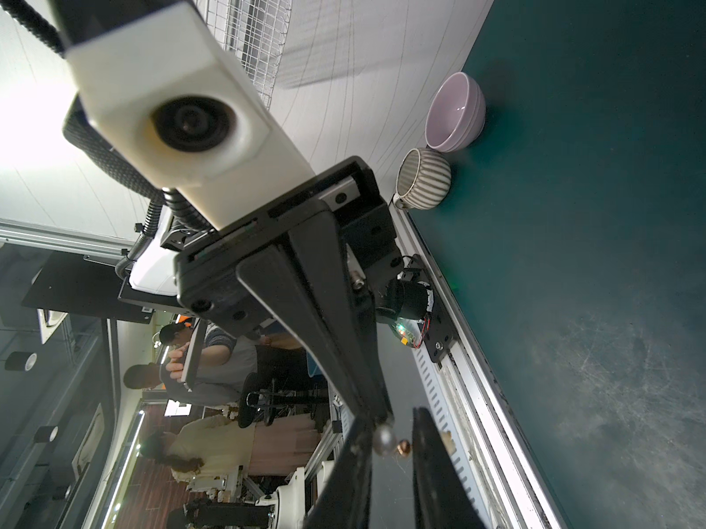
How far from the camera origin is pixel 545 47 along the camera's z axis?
1.236 feet

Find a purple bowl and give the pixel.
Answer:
[456,112]

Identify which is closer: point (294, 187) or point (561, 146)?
point (294, 187)

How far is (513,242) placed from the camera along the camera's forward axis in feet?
1.208

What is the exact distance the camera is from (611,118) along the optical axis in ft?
0.926

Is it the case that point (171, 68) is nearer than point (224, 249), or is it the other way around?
point (171, 68)

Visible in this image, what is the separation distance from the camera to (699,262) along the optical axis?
0.672ft

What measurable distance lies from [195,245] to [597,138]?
1.256 feet

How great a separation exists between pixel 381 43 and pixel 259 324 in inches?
20.91

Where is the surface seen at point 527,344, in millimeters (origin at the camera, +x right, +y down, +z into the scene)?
(202, 85, 326)

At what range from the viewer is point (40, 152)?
0.578 metres

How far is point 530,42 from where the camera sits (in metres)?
0.403

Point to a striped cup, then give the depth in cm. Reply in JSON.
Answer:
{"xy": [425, 177], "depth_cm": 48.7}

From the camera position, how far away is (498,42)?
1.533 ft

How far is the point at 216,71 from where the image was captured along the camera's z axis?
79 millimetres

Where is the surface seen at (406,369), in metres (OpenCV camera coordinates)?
(0.100, 0.178, 0.536)

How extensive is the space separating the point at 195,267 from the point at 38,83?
619 mm

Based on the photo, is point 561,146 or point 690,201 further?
point 561,146

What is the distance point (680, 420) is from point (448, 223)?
358mm
